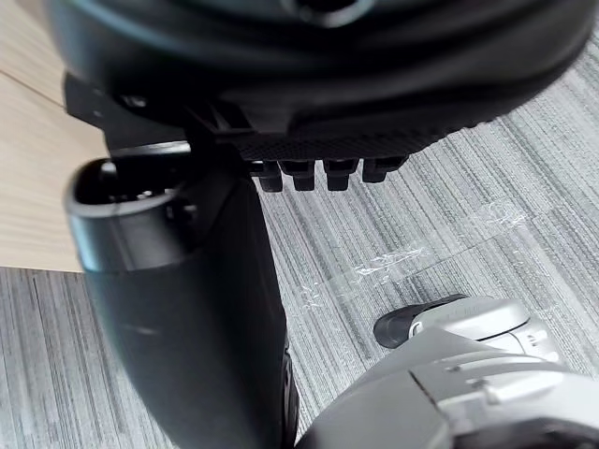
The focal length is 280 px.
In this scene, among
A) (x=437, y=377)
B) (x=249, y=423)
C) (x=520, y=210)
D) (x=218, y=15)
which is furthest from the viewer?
(x=520, y=210)

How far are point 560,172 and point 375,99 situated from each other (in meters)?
0.665

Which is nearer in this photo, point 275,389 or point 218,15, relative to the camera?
point 218,15

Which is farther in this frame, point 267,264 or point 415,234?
point 415,234

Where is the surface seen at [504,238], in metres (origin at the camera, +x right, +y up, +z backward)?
(0.369, -0.020, -0.528)

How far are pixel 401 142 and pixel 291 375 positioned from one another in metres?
0.080

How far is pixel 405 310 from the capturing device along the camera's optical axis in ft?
1.716

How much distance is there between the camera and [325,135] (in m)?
0.062

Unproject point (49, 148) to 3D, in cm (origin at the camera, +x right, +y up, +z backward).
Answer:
(-41.6, 13.0, -45.5)

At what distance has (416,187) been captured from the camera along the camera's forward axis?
588 mm

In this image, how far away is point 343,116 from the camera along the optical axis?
54 mm

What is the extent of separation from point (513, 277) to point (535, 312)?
68 mm

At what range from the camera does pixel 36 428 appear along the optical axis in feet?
2.362

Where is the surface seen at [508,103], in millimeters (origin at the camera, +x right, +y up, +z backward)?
(39, 24, -55)

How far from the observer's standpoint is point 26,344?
78.4cm

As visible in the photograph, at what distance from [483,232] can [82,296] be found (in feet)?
3.203

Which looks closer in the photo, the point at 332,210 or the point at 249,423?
the point at 249,423

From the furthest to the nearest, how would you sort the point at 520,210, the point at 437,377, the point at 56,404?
the point at 56,404 > the point at 520,210 > the point at 437,377

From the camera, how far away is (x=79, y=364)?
28.30 inches

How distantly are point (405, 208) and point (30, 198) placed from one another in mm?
607

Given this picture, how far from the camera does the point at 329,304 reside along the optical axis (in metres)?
0.588

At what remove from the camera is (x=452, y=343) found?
0.136 meters
